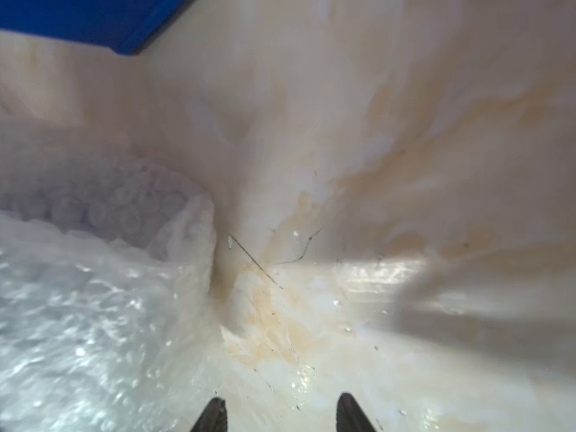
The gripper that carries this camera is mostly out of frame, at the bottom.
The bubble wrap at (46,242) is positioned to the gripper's left.
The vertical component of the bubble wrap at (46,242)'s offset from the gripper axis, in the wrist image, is 5 cm up.
